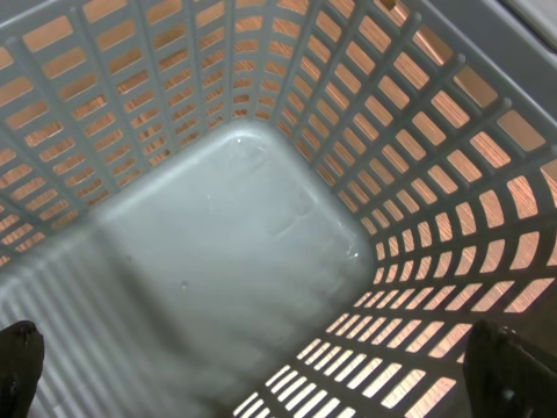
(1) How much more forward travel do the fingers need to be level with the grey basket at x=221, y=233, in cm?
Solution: About 27.0 cm along the axis.
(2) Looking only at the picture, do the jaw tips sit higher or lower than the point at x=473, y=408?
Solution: The jaw tips are higher in the picture.
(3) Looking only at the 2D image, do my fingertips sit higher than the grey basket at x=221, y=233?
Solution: No.
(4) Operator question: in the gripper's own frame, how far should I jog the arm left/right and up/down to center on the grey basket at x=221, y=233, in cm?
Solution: Go 2.4 cm left and 12.2 cm down.
